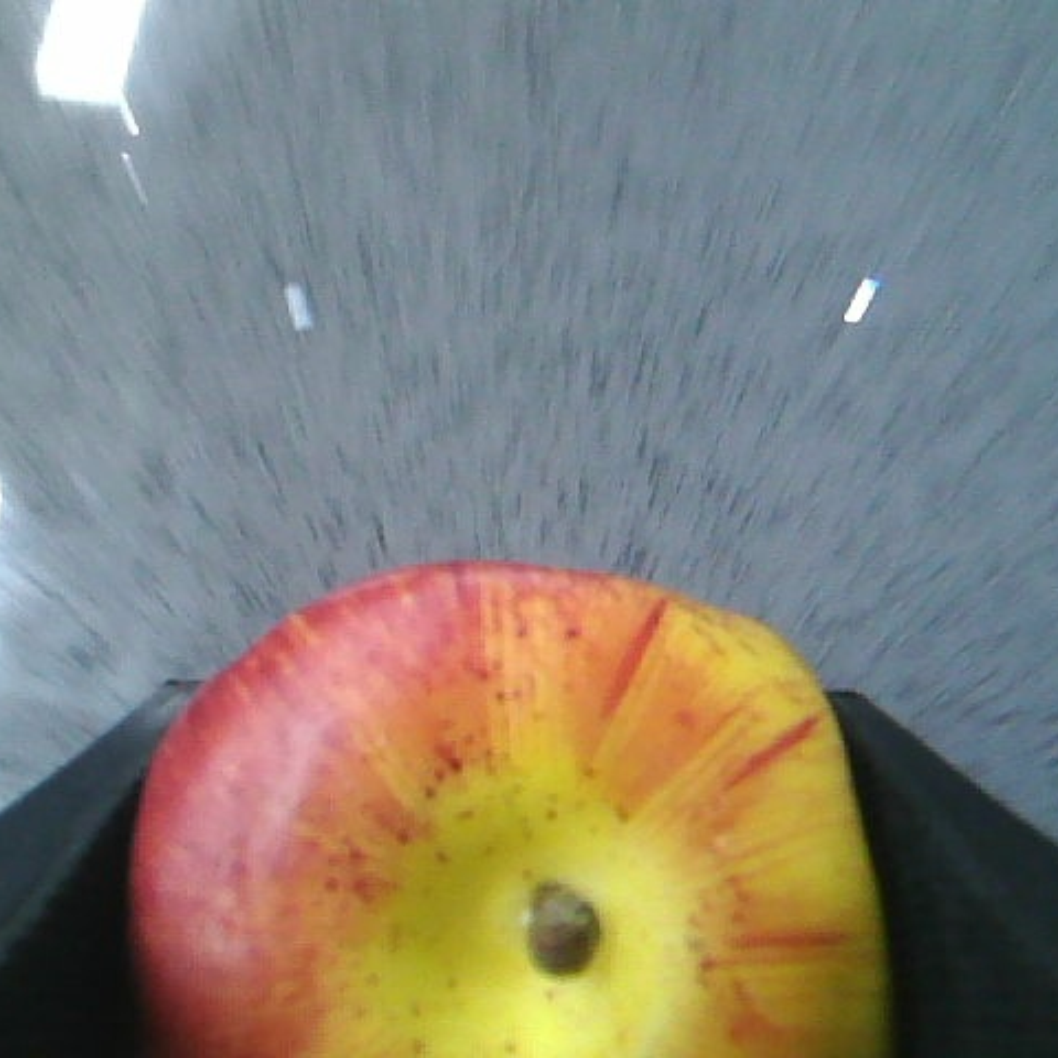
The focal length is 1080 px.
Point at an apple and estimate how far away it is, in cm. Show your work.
Pixel: (494, 805)
Endpoints: (139, 810), (856, 810)
Apparent span = 856 - 139 = 717 px
Actual span ~ 5.8 cm
Distance = focal length * actual span / apparent span = 1080 * 5.8 / 717 = 8.7 cm
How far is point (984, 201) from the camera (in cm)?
27.5
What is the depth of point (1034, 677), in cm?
23.5
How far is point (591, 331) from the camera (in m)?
0.256
